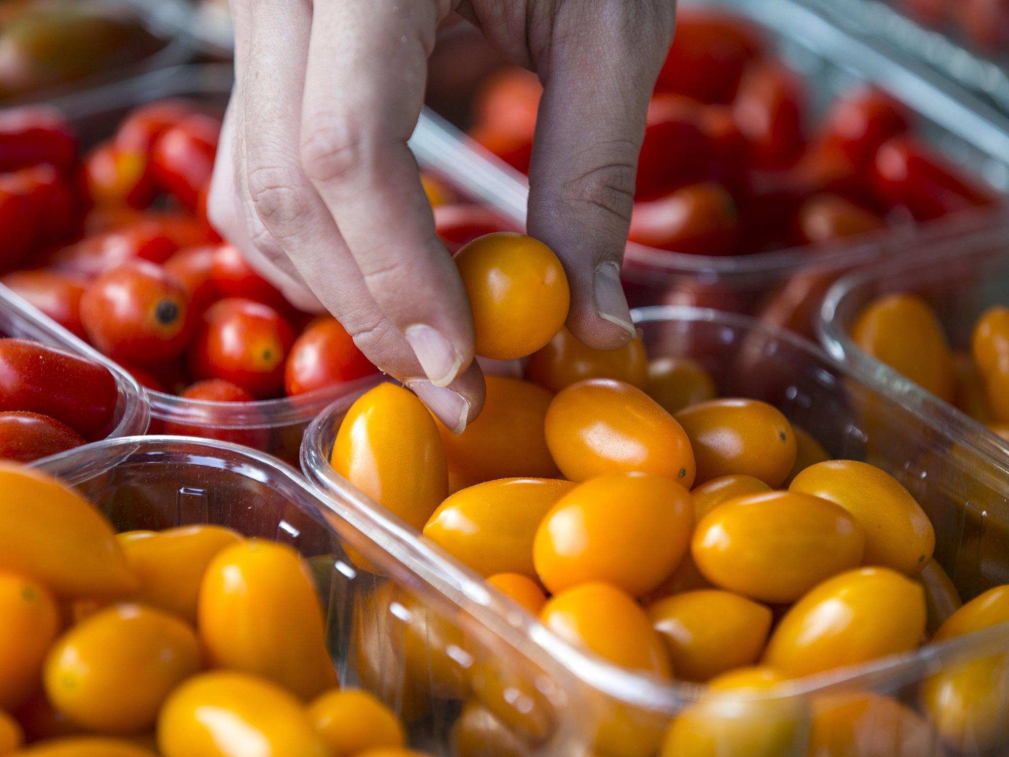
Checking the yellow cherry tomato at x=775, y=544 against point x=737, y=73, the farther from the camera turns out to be point x=737, y=73.
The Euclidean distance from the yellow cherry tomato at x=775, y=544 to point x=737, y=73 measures 12 in.
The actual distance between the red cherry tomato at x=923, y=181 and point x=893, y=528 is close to 9 in.
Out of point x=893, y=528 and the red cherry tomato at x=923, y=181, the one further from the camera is the red cherry tomato at x=923, y=181.
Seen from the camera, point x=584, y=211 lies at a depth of 12 in.
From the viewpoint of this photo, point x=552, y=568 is 10 in away.
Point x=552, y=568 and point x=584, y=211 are 3 in apart.
